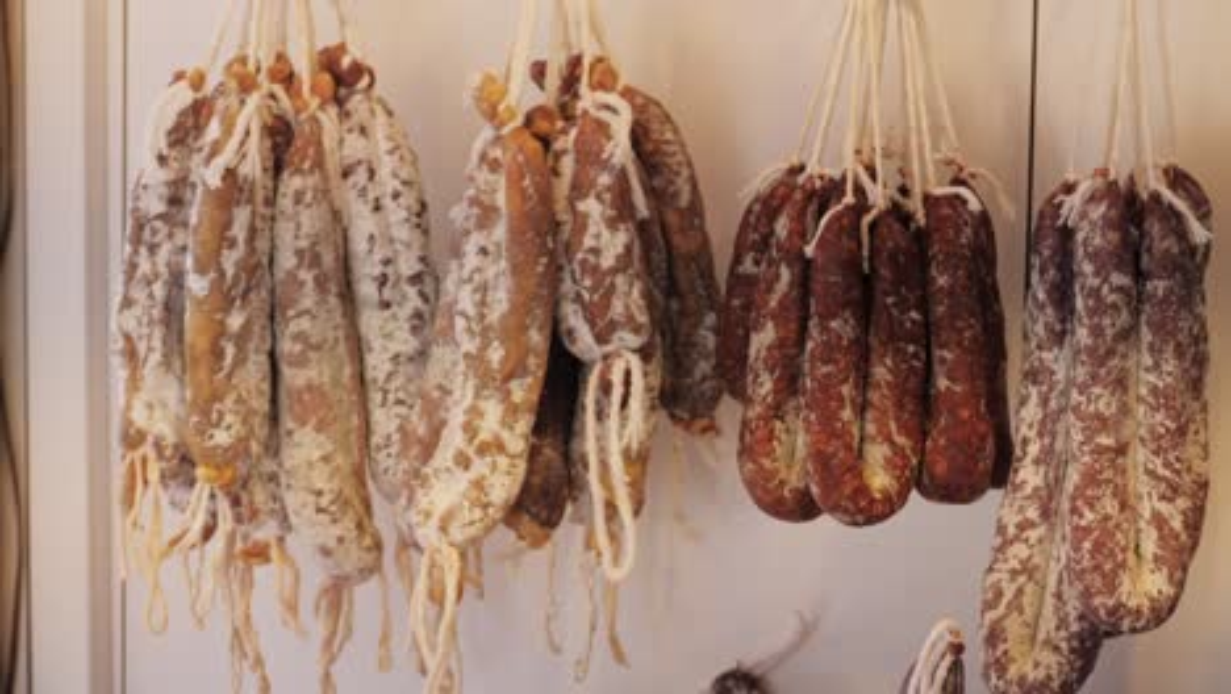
Input: Tell me if the white mold covered salami at [322, 369] is wider than 3 cm. (Y/N)
Output: Y
Input: Quick question, how long is the white mold covered salami at [322, 369], in centimetres?
Output: 24.4 cm
Input: How far into the scene is the hanging dried sausage at [1142, 390], counting from the camera, in centimetres?
Output: 98.6 cm
Input: the depth at the dark red sausage at [782, 366], in centimetres?
Output: 101.3 cm
Input: I'd like to know the distance between the white mold covered salami at [322, 369] and the white twine string at [614, 461]. Answer in centimetres.
Output: 16.6 cm
Input: How far into the scene is the white twine string at [614, 461], counting from the camera, in centimetres?
Output: 100.0 cm
Input: At what distance from the camera does the white mold covered salami at [322, 369] appear, in centimetres?
Output: 103.3 cm
Input: how long the hanging dried sausage at [1142, 390] is, in centimetres?
Output: 23.6 cm
